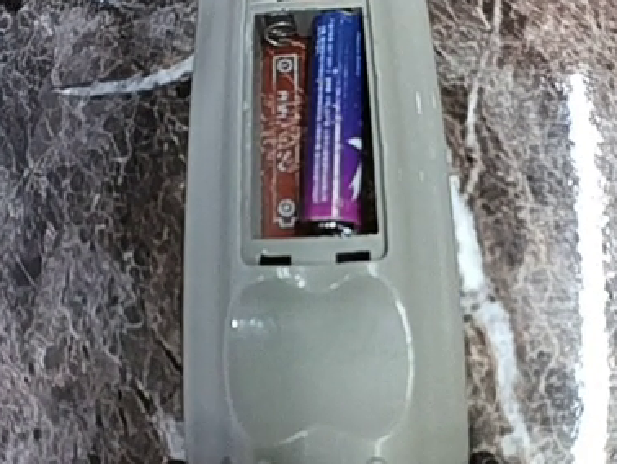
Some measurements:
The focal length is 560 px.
> Is the point at x=425, y=191 nearer the camera than the point at x=137, y=272 is?
(A) No (B) Yes
(B)
> Report the depth value at the point at x=116, y=33.
(A) 8.0 cm (B) 13.7 cm
(B)
> Kindly provide the distance between the point at x=425, y=191 and the point at x=121, y=463.
(A) 8.6 cm (B) 1.9 cm (C) 0.9 cm (D) 4.1 cm
(A)
> So how far away from us is the point at x=217, y=391 in this picture?
(A) 5.3 cm (B) 9.0 cm (C) 3.1 cm (D) 15.4 cm
(B)
> Along the viewing direction, how far away is the point at x=67, y=414?
(A) 34.7 cm (B) 6.8 cm (C) 11.7 cm (D) 20.1 cm
(C)
> how far is it the point at x=67, y=414 to the point at x=116, y=33
(A) 0.9 cm (B) 2.0 cm (C) 9.7 cm (D) 4.4 cm
(C)
> Let me know whether the point at x=121, y=463 is farther from the camera than 6 cm.
(A) Yes (B) No
(A)
